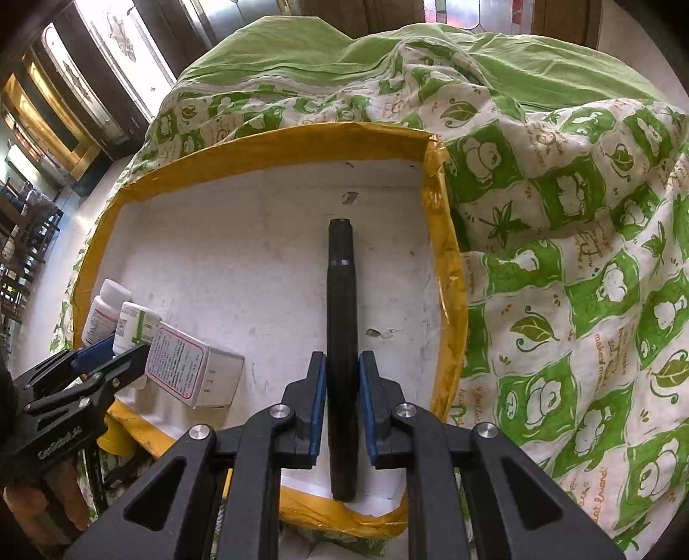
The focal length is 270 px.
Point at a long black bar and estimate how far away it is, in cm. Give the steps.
Location: (341, 323)
Edge pixels: (326, 360), (358, 359)
Span in pixels = √((358 - 326)² + (360 - 359)²) = 32 px
Actual span ≈ 1.4 cm
Depth = focal length · actual span / span in pixels = 270 · 1.4 / 32 = 11.8 cm
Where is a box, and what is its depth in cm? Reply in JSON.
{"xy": [276, 147], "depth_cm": 14.2}
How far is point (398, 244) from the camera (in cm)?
14.1
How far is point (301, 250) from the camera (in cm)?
15.6
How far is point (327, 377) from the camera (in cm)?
11.2
